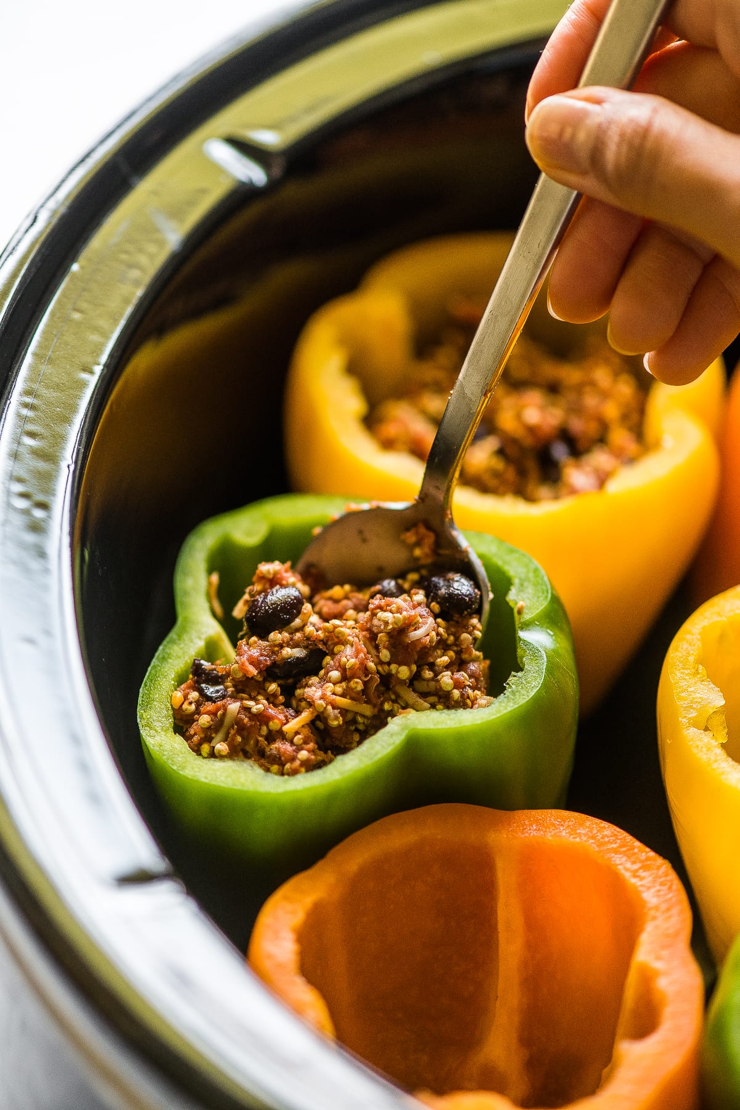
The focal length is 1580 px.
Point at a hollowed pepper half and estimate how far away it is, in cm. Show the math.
Position in the image: (562, 533)
Endpoints: (315, 313), (681, 573)
Apparent size = sqrt((681 - 315)^2 + (573 - 313)^2) = 449 px
True size: about 9.7 cm
Distance from the camera = focal length * true size / apparent size = 1580 * 9.7 / 449 = 34.1 cm
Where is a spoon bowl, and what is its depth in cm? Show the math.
Position in the image: (393, 545)
Endpoints: (311, 543), (477, 556)
Apparent size = sqrt((477 - 311)^2 + (556 - 543)^2) = 167 px
True size: about 3.2 cm
Distance from the camera = focal length * true size / apparent size = 1580 * 3.2 / 167 = 30.3 cm
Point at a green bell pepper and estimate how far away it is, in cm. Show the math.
Position in the image: (388, 757)
Endpoints: (139, 707), (575, 707)
Apparent size = 575 - 139 = 436 px
True size: about 7.7 cm
Distance from the camera = focal length * true size / apparent size = 1580 * 7.7 / 436 = 27.9 cm
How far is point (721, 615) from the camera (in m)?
0.293
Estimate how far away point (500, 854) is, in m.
0.270
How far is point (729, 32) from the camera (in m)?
0.278
